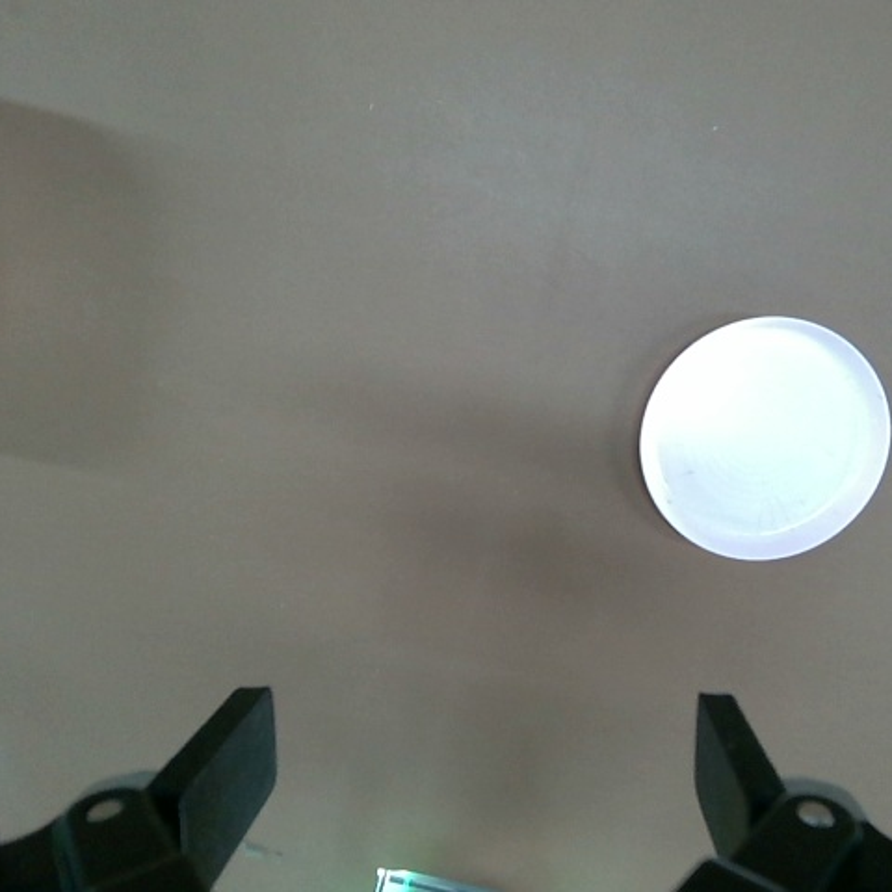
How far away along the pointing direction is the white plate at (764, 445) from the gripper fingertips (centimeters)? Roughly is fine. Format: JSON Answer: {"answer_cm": 39}
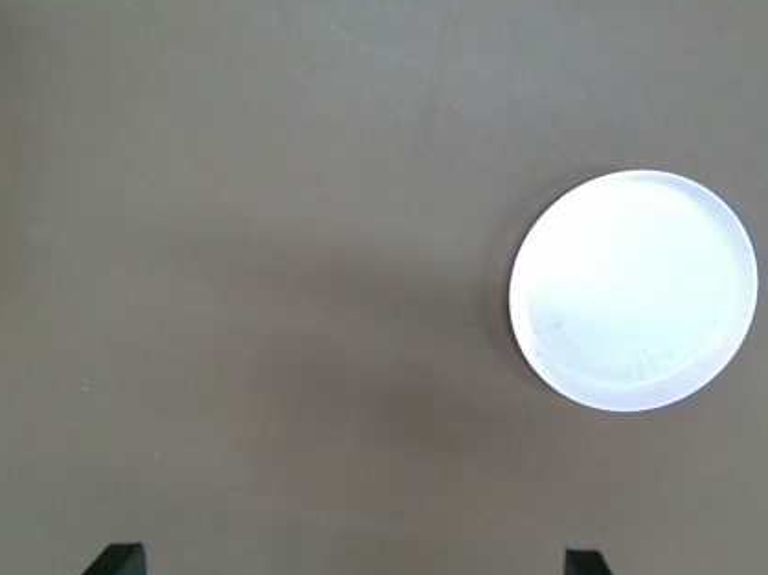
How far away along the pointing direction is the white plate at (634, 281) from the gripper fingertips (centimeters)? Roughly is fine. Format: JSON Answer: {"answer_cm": 39}
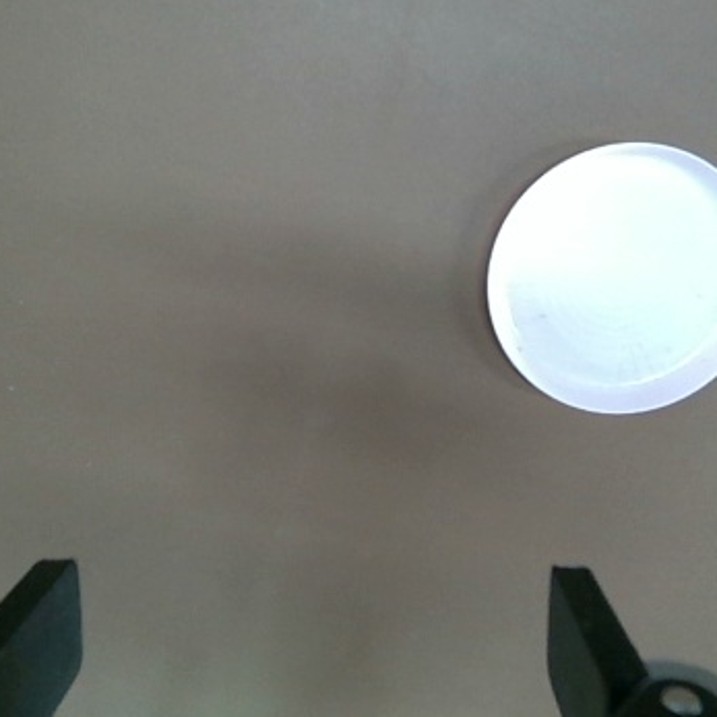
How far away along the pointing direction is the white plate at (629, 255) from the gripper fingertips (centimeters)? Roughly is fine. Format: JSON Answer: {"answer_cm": 39}
